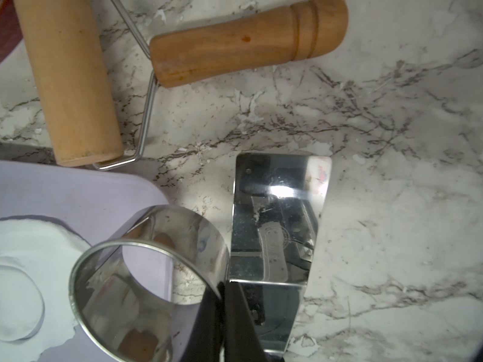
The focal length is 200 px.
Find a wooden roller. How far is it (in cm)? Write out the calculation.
Pixel: (283, 34)
Opposite edges: (152, 63), (348, 20)
Size in the image = √((348 − 152)² + (63 − 20)²) = 201 px
Physical size ≈ 11.2 cm
Distance from the camera = focal length × physical size / size in the image = 200 × 11.2 / 201 = 11.1 cm
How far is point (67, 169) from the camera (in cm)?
15.1
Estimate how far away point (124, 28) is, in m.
0.14
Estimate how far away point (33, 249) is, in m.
0.17
